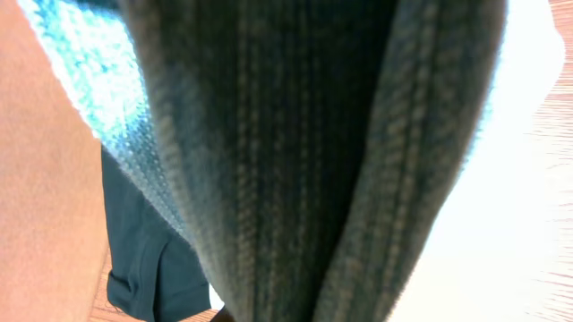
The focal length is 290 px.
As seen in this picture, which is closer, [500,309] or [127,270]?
[127,270]

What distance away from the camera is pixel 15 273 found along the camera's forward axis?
35.2 cm

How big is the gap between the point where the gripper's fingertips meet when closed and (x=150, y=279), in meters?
0.25

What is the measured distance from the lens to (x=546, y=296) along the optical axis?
0.32 meters

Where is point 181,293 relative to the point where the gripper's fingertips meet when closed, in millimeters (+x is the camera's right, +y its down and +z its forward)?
(-109, 103, 204)

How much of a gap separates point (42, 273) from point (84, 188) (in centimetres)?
12.0

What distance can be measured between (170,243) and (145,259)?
2.9cm

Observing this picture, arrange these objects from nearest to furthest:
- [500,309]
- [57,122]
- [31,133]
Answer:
[500,309]
[31,133]
[57,122]

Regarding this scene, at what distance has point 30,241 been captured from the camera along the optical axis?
0.36 meters

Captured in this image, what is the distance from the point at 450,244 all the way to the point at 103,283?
0.51 m

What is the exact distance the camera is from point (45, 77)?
1.176ft

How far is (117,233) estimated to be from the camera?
30.5cm

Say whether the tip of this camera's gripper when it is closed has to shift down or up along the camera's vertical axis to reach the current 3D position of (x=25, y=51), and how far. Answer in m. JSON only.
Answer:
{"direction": "up", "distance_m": 0.162}

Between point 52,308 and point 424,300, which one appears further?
point 52,308

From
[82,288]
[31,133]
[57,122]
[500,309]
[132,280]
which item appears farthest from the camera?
[82,288]

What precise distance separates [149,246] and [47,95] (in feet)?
0.80

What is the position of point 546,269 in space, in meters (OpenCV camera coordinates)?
(0.289, 0.120, 0.321)

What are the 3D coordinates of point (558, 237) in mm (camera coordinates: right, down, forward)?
(306, 86, 325)

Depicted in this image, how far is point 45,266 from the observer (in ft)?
1.26

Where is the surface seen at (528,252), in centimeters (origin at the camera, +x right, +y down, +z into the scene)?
(27.6, 10.4, 32.9)

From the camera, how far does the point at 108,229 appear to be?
0.31 metres

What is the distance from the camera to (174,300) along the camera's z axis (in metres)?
0.30

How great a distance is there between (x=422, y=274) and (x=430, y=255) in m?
0.03

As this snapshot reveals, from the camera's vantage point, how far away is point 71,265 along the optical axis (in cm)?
41.8

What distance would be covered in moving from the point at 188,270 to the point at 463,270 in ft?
1.03

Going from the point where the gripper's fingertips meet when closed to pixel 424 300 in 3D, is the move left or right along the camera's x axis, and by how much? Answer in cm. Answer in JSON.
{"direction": "right", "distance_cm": 16.5}

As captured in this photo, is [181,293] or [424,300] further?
[424,300]
